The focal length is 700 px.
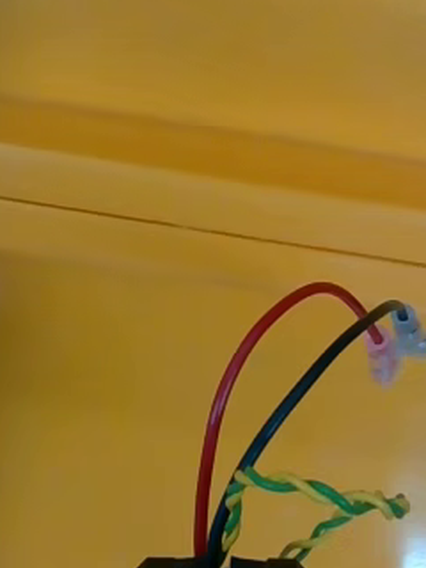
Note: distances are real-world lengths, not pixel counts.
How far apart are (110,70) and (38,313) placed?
3.89 inches

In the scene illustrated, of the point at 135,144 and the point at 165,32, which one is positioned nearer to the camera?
the point at 135,144

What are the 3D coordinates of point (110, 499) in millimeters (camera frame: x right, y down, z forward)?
(-43, 91, 304)

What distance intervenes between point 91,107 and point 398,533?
215mm

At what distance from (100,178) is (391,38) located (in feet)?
0.378

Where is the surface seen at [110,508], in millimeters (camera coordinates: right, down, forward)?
(-43, 95, 305)

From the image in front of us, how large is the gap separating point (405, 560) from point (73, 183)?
220 millimetres

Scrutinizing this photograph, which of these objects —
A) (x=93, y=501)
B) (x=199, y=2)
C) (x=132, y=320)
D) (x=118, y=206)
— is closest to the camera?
(x=118, y=206)

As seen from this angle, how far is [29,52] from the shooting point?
0.244 meters

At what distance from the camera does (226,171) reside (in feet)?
0.653

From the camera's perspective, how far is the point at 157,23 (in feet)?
0.778

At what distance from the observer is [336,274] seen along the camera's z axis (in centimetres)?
19.6

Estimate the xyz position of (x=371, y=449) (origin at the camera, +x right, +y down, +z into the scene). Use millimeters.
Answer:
(65, 67, 288)

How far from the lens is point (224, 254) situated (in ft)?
0.644

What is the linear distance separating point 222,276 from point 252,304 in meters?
0.074

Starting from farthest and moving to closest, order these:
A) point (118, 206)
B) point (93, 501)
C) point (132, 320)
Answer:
1. point (93, 501)
2. point (132, 320)
3. point (118, 206)

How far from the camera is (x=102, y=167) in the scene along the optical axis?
0.191 metres

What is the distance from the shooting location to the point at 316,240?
0.634 feet

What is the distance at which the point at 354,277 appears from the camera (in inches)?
7.72

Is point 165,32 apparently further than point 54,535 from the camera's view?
No

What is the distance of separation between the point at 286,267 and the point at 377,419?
0.115 meters

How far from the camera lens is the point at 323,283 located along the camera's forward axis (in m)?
0.196

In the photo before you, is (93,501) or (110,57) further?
(93,501)
